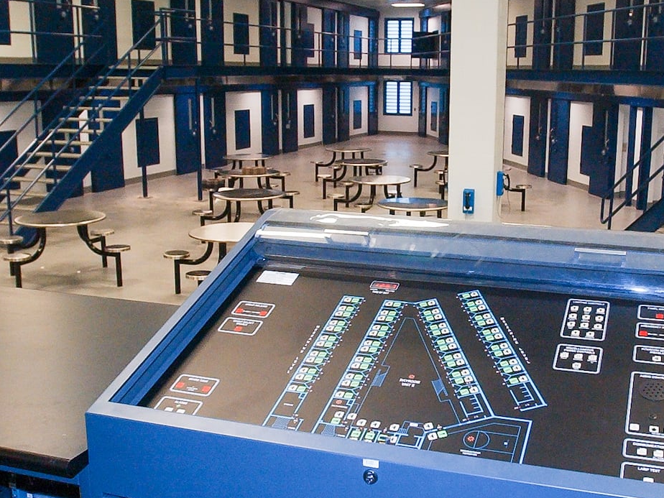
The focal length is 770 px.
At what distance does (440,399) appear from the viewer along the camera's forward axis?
1.88 meters

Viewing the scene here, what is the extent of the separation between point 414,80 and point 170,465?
2244 cm

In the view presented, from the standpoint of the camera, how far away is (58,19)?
15212 mm

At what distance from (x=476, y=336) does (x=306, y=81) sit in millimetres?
20180

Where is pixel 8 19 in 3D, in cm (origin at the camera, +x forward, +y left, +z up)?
(1446, 572, 411)

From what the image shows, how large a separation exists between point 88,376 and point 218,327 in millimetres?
505

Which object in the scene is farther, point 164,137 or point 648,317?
point 164,137

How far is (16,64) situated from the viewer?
42.8ft

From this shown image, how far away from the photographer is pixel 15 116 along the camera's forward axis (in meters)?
14.7

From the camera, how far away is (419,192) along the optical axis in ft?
55.2

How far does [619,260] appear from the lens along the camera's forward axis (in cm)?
205

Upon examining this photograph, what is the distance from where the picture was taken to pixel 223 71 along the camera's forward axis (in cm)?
1673

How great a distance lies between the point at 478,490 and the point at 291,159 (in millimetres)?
21595

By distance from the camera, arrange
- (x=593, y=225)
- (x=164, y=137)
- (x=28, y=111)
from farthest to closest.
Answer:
1. (x=164, y=137)
2. (x=28, y=111)
3. (x=593, y=225)

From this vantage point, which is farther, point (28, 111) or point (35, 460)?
point (28, 111)

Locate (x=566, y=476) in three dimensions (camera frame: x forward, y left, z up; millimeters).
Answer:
(1512, -473, -461)

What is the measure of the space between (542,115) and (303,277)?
1827 centimetres

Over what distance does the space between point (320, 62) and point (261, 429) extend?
2561 centimetres

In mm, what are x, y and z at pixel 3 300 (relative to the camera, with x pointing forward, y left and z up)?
(3357, 1340, -212)

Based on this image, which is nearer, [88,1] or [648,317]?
[648,317]

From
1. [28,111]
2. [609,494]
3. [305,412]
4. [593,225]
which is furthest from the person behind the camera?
[28,111]

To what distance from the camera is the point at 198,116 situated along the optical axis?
15.5 metres

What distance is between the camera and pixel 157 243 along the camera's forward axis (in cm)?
1170
